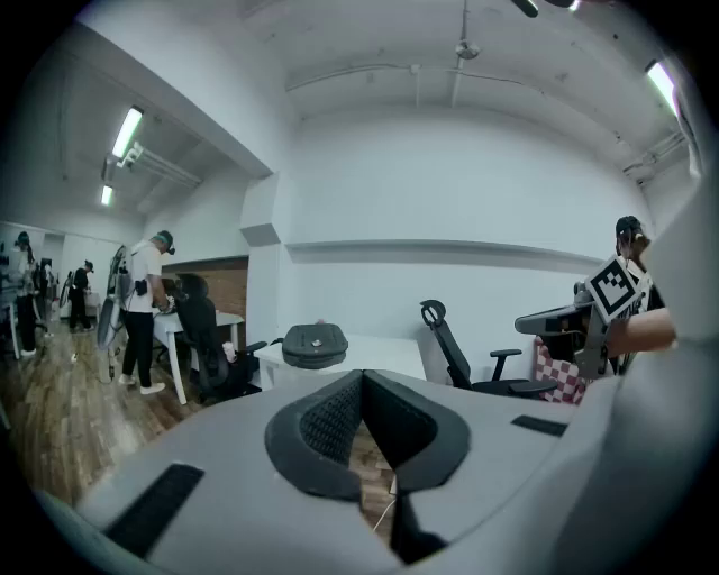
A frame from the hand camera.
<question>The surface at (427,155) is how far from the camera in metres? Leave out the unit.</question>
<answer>1.17</answer>
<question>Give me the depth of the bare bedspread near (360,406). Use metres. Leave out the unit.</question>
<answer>Bare bedspread not found.</answer>
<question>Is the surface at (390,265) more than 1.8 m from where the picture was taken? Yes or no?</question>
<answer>No.</answer>
